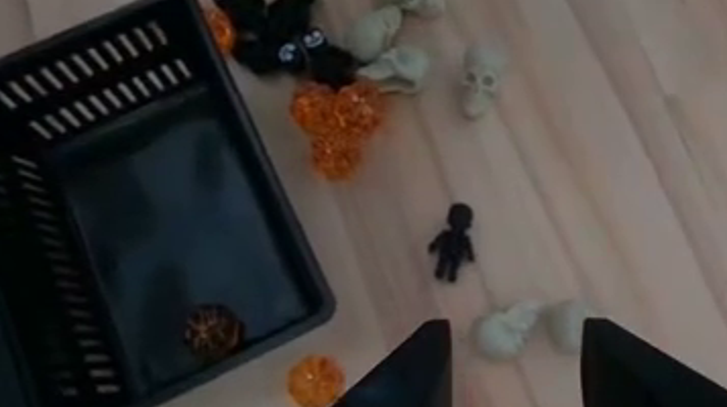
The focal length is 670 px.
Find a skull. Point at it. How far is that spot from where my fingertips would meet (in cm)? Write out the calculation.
Where the fingertips would meet: at (513, 349), depth: about 10.9 cm
Skull: at (487, 60), depth: about 31.0 cm
Ahead = object depth - fingertip depth = 31.0 - 10.9 = 20.1 cm
Right of the fingertips: about 0.8 cm
Down from the fingertips: about -10.1 cm
Total distance = sqrt(ahead^2 + right^2 + down^2) = sqrt(20.1^2 + 0.8^2 + (-10.1)^2) = 22.5 cm
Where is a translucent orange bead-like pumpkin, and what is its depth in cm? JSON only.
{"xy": [314, 385], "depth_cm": 27.7}
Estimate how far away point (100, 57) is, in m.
0.281
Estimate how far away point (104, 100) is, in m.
0.300
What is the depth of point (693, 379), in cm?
8.2
